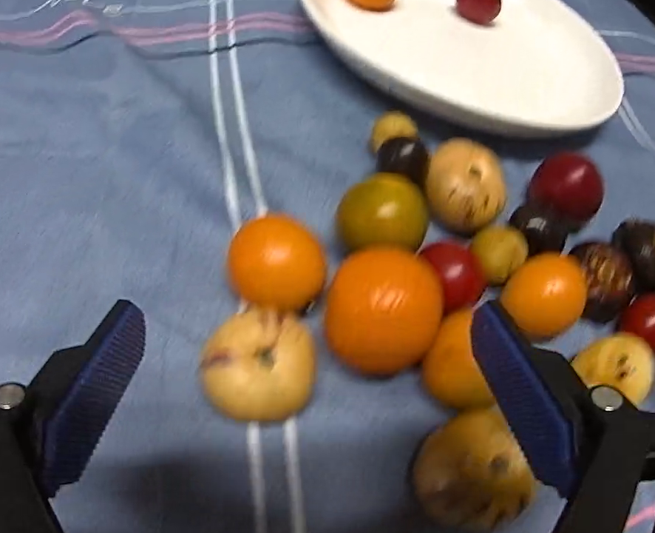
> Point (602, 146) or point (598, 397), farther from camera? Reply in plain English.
Point (602, 146) is the farther one.
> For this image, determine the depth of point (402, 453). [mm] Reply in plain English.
About 161 mm from the camera.
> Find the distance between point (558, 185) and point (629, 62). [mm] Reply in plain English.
Best guess: 263 mm.
